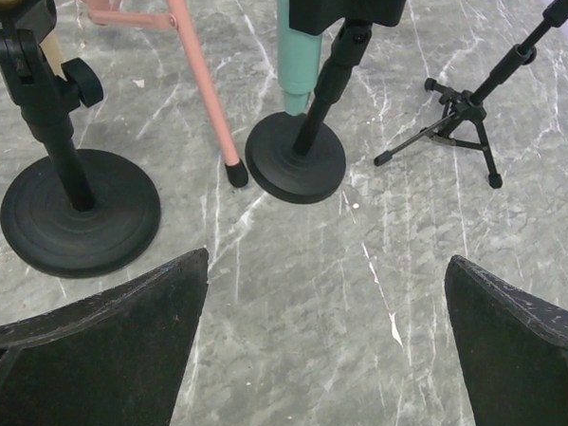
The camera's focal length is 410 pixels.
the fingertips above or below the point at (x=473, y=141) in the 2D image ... Below.
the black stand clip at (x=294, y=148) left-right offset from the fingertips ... Left 46 mm.
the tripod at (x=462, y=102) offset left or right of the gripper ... Right 139 mm.
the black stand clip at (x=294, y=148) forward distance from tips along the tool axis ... 239 mm.
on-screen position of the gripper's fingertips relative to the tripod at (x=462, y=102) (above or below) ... Below.
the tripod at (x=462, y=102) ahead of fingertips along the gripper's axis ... 310 mm.
